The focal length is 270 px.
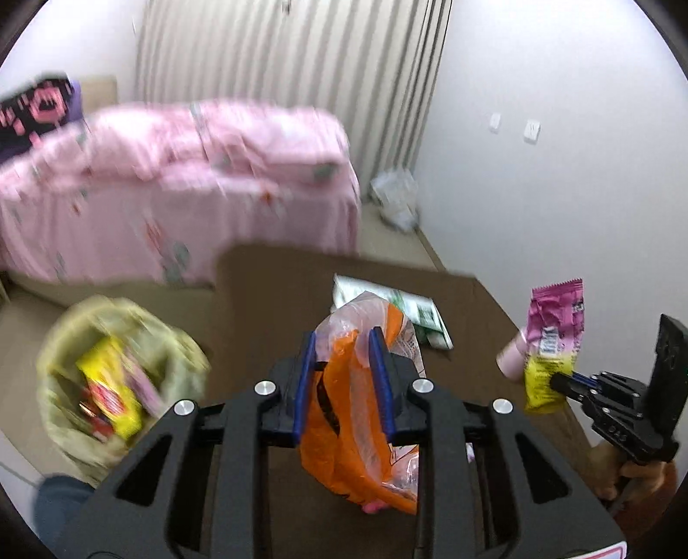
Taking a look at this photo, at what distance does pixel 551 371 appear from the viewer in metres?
0.177

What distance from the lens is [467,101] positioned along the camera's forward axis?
4.110 feet

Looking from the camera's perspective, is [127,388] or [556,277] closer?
[127,388]

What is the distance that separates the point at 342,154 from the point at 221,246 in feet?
1.064

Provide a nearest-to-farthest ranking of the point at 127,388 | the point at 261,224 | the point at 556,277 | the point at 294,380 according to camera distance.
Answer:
the point at 294,380 < the point at 127,388 < the point at 261,224 < the point at 556,277

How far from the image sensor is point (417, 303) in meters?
0.370

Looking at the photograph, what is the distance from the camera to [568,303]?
7.06 inches

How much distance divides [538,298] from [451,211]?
4.674 feet

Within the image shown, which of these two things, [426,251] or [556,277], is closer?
[556,277]

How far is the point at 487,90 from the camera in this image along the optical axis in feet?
3.365

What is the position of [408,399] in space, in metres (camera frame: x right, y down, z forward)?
(0.020, 0.038, 0.076)

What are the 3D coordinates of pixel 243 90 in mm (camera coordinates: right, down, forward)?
(-833, -1568, 1683)

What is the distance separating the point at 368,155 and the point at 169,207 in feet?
6.397

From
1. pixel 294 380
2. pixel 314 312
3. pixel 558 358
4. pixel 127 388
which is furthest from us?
pixel 314 312

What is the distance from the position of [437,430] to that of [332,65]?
7.706ft

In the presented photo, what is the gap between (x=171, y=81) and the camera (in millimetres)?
1488

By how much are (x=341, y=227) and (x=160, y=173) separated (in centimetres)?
43.1

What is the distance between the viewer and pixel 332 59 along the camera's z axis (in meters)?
1.588

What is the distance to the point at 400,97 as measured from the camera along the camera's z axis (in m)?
1.788

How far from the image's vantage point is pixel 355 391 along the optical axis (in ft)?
0.326

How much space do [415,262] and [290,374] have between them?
1.556 m

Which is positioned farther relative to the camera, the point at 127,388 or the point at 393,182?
the point at 393,182

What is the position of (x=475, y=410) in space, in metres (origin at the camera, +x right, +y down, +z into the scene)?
(0.041, 0.041, 0.069)
